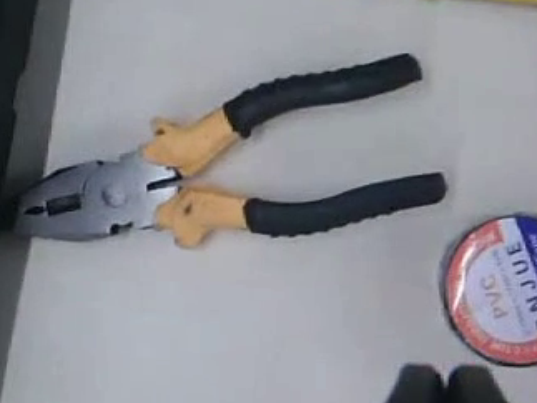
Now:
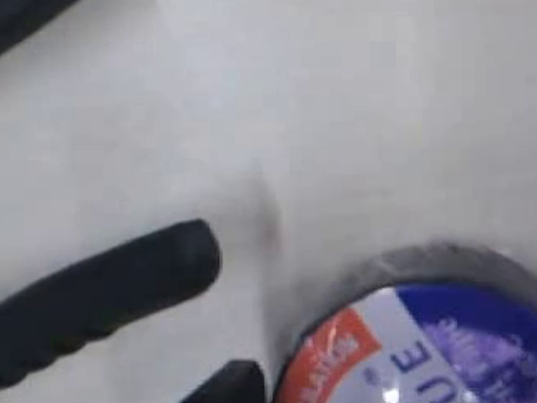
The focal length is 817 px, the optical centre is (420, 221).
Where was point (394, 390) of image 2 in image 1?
[503, 262]
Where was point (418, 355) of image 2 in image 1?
[517, 248]
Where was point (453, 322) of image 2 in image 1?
[535, 236]
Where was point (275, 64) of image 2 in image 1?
[474, 125]
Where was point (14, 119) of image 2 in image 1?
[359, 121]
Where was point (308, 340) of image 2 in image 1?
[472, 234]
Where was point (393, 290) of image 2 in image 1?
[514, 219]
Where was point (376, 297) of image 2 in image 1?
[507, 220]
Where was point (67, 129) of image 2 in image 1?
[380, 131]
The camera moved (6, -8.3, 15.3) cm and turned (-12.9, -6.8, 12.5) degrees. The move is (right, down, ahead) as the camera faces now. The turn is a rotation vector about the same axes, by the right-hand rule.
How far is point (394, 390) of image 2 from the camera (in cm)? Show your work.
Match in image 1: (503, 262)
Lens distortion: small
Corrected for the turn = (503, 262) rotated by (12.9, 6.8, -12.5) degrees = (591, 46)
Shift in y = 46 - 390 = -344 px
Pixels from centre = 46 - 221 = -175 px
Depth = (focal length × move down - pixels from centre × move ahead) / shift = (817 × (-8.3) - (-175) × 15.3) / (-344) = (-6781.1 - (-2677.5)) / (-344) = -4103.6 / (-344) = 11.9 cm
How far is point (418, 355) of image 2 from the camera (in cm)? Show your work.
Match in image 1: (517, 248)
Lens distortion: small
Corrected for the turn = (517, 248) rotated by (12.9, 6.8, -12.5) degrees = (603, 28)
Shift in y = 28 - 355 = -327 px
Pixels from centre = 28 - 221 = -193 px
Depth = (focal length × move down - pixels from centre × move ahead) / shift = (817 × (-8.3) - (-193) × 15.3) / (-327) = (-6781.1 - (-2952.9)) / (-327) = -3828.2 / (-327) = 11.7 cm
